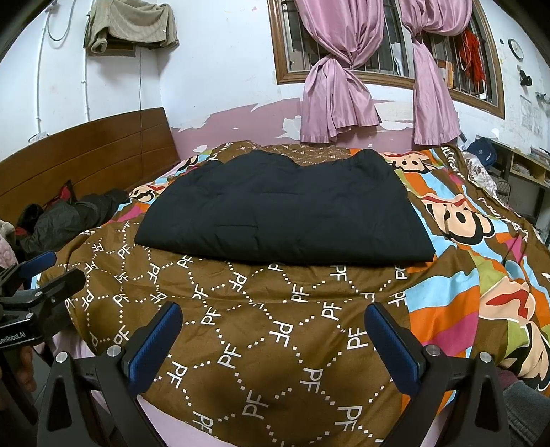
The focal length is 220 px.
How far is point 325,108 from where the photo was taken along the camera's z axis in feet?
3.751

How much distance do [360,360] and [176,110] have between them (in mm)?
1794

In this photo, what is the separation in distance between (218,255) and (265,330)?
0.511 feet

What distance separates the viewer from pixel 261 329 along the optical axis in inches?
9.98

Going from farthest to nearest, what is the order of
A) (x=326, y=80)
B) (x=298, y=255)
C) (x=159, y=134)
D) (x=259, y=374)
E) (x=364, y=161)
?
(x=159, y=134) → (x=326, y=80) → (x=364, y=161) → (x=298, y=255) → (x=259, y=374)

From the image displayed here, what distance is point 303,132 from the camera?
129.7 cm

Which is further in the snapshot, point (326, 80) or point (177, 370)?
point (326, 80)

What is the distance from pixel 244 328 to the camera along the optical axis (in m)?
0.257

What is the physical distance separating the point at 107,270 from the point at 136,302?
112 mm

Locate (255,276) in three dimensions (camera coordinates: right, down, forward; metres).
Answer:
(-0.032, 0.086, 0.349)

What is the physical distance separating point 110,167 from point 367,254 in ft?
4.129

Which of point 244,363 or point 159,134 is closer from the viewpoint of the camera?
point 244,363

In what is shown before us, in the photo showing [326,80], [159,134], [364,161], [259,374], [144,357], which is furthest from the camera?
[159,134]

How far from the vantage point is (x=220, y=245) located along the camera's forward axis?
339mm

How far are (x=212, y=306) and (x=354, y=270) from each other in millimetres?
225

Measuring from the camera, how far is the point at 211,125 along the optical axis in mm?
1425

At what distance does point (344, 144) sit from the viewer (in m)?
1.297

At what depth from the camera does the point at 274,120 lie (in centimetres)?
133.1

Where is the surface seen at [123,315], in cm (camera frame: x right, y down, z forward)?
(-23.0, 13.3, 25.0)

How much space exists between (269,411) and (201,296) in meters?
0.217

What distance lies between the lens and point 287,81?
1.186 m

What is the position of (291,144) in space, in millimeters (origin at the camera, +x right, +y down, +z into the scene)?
(98, -480, 1261)

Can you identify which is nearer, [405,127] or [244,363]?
[244,363]
